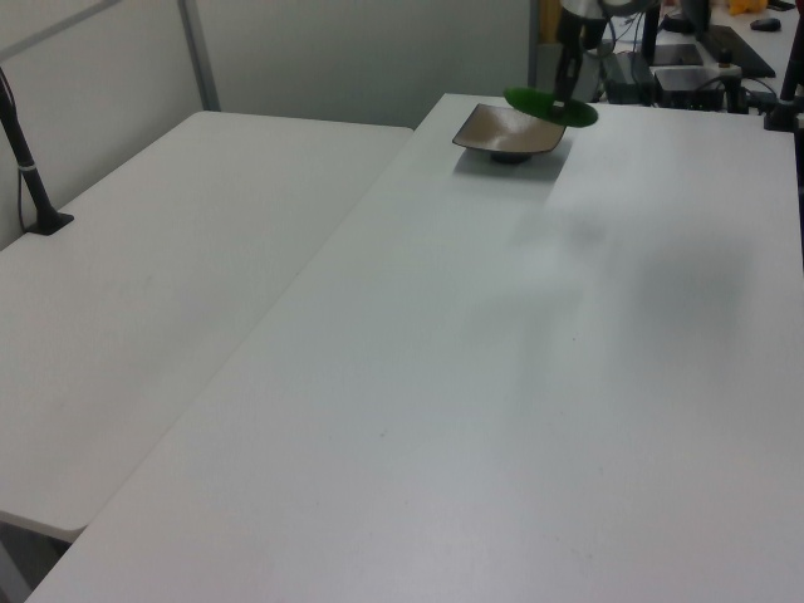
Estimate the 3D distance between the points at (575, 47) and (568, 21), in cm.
4.0
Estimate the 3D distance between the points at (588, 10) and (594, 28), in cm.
3.6
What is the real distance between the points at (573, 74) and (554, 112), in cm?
9.3
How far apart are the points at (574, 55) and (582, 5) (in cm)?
8.2
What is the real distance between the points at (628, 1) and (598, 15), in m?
0.146
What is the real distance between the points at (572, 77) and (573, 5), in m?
0.106
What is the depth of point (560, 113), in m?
1.286
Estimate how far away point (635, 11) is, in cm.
102.8
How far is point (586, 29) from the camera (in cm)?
117.9
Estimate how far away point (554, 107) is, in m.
1.281
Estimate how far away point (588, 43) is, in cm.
119.5
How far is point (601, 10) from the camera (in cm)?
115.1
